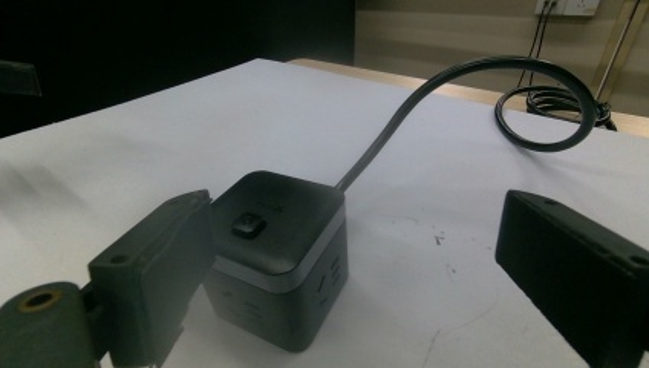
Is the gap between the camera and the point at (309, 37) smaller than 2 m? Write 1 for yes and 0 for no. 1
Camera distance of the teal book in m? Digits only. Teal book not visible
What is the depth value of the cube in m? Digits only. 0.133
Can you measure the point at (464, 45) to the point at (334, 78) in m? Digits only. 1.041
